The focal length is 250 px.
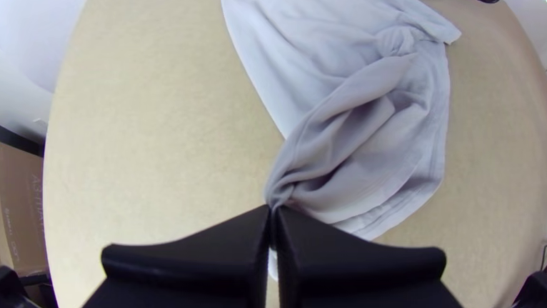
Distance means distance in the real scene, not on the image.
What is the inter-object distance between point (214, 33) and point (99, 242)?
0.977ft

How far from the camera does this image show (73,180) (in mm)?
234

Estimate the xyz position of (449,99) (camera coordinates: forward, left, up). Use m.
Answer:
(0.288, -0.258, 0.077)

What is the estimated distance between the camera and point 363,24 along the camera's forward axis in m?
0.28

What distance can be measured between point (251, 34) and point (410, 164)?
0.24 meters

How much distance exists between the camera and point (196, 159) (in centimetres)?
25.0

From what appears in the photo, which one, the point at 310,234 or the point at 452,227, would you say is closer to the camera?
the point at 310,234

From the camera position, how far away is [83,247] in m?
0.21

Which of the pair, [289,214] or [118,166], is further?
[118,166]

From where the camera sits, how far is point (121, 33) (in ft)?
0.95

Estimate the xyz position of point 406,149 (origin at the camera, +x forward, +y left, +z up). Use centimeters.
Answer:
(23.3, -14.0, 0.4)

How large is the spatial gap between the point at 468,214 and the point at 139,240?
0.40 meters

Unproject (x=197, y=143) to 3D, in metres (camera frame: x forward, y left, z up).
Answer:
(0.254, 0.081, 0.011)

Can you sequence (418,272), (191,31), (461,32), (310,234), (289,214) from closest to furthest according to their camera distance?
1. (418,272)
2. (310,234)
3. (289,214)
4. (191,31)
5. (461,32)

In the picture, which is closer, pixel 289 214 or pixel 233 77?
pixel 289 214

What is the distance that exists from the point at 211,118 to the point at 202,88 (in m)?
0.04

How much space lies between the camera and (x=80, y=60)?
27.6cm

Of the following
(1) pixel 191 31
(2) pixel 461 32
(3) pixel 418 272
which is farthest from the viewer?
(2) pixel 461 32

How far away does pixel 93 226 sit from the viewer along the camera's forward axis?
22.3 cm

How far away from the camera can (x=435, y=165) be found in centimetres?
25.1

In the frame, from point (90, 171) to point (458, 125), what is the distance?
490mm

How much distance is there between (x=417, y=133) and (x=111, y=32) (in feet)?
1.48

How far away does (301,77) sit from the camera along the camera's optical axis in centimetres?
26.1
